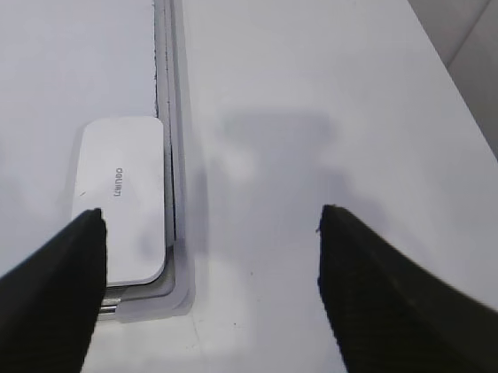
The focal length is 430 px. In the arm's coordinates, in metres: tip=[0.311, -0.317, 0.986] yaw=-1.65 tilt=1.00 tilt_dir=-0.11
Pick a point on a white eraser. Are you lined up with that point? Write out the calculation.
White eraser: at (119, 182)
Going straight down, the gripper lands at: (194, 345)
Offset right in the image ≈ -0.054 m
Offset up in the image ≈ 0.098 m
Image right, in the arm's axes = (cos(yaw), sin(yaw)) = (cos(-1.65), sin(-1.65)) = (-0.079, -0.997)
Image up, in the arm's axes = (-sin(yaw), cos(yaw)) = (0.997, -0.079)
Move = offset right · image right + offset up · image up = -0.054 · (-0.079, -0.997) + 0.098 · (0.997, -0.079) = (0.102, 0.046) m
Target = tip + move = (0.311, -0.317) + (0.102, 0.046) = (0.413, -0.271) m
Length of the move = √(0.102² + 0.046²) = 0.112 m
Lined up (within 0.02 m)? 0.112 ≥ 0.02, so no
